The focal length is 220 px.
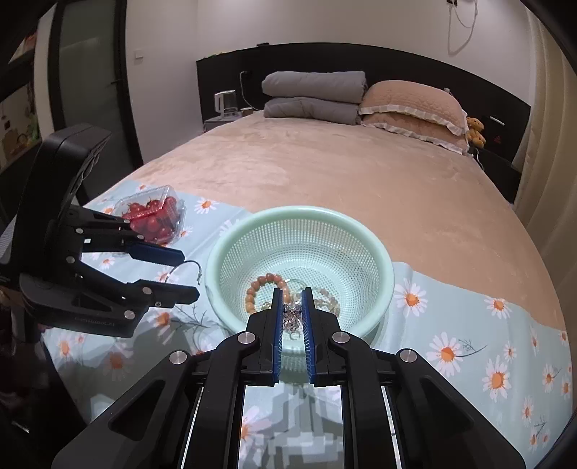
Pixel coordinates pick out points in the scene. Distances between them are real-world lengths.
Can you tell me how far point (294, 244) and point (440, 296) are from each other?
244mm

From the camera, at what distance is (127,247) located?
159 millimetres

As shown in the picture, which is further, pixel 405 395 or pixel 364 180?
pixel 364 180

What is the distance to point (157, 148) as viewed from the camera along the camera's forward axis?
1672 millimetres

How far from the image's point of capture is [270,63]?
55.26 inches

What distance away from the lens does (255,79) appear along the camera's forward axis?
1539 mm

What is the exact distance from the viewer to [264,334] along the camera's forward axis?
0.081 m

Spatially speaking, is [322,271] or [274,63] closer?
[322,271]

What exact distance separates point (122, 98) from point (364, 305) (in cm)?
207.3

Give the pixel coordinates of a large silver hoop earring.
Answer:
[196, 266]

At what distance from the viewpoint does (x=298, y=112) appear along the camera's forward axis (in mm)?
1199

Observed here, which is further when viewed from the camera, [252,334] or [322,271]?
[322,271]

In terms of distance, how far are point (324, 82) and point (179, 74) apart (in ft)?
4.938

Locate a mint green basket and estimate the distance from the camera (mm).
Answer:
(382, 259), 241 mm

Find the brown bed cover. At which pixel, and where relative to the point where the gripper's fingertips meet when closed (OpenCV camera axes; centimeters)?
(325, 169), offset (10.4, -23.3, 46.5)

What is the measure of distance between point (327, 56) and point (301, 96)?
53.2 centimetres

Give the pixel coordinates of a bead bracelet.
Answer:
(264,279)

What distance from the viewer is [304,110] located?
3.871 ft

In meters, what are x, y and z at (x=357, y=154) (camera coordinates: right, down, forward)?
(0.245, -0.300, 0.712)

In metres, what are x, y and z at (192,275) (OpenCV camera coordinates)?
(-0.144, 0.054, 0.313)

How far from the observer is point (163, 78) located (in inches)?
54.39
